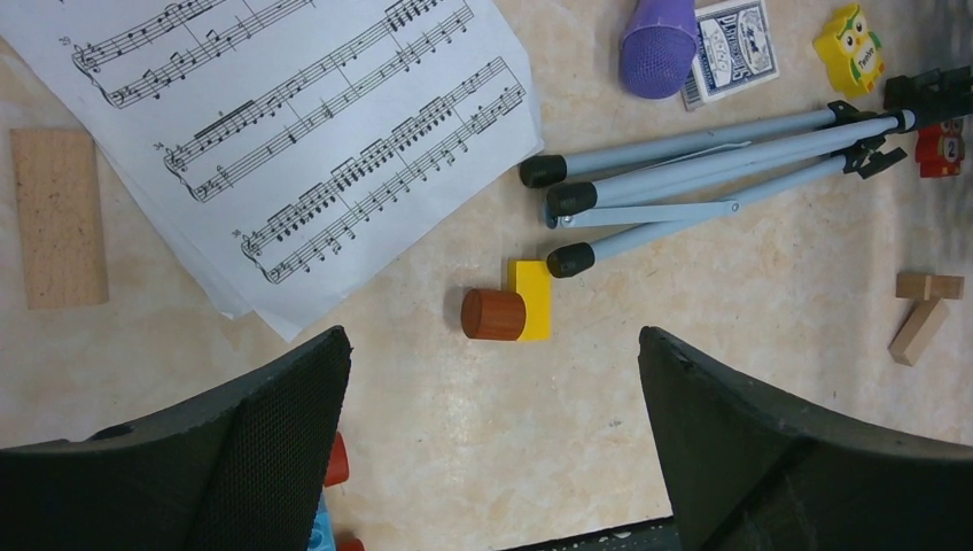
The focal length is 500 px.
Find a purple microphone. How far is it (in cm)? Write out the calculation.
Position in the image: (660, 45)
Endpoints: (621, 49), (697, 49)
Span in pixels = 697 − 621 = 76 px
True span ≈ 4.7 cm
Depth = focal length × true span ÷ span in pixels = 500 × 4.7 ÷ 76 = 30.9 cm
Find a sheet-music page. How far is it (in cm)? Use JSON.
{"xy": [302, 123], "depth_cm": 25.9}
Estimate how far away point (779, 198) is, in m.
0.423
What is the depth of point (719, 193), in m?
0.391
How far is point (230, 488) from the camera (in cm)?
8.1
